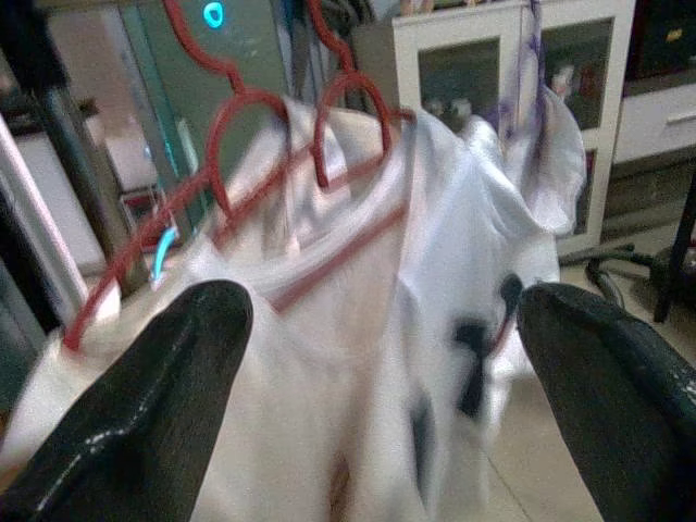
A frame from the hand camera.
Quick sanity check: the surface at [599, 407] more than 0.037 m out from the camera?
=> yep
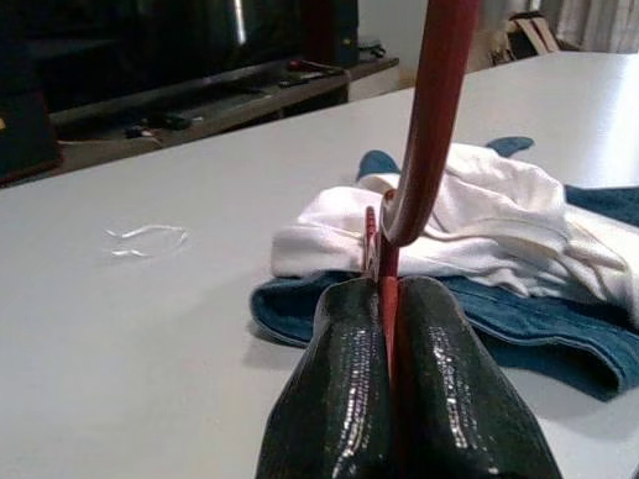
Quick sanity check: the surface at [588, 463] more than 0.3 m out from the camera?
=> nope
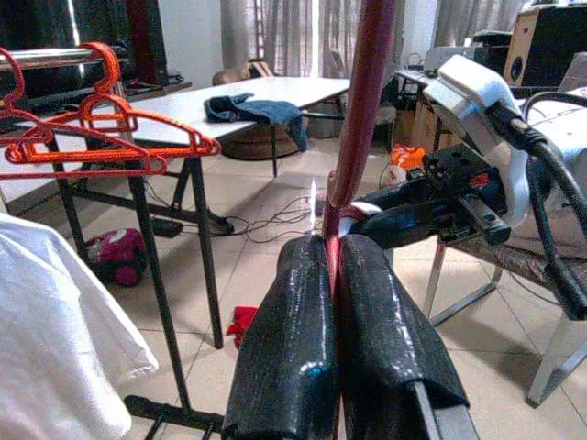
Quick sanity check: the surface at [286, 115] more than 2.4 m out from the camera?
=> nope
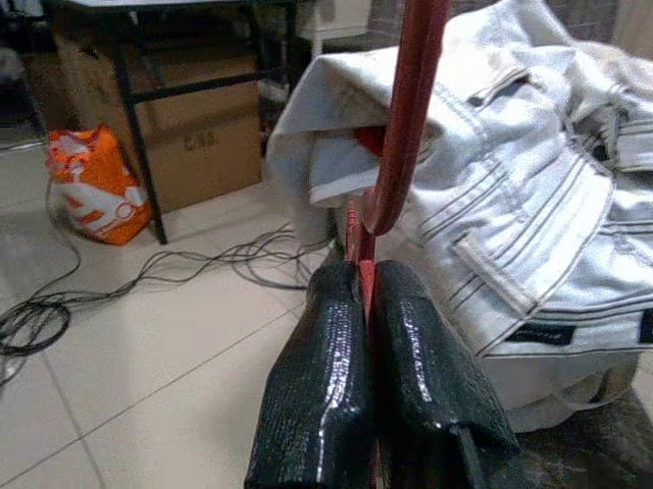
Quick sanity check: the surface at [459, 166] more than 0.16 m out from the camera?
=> yep
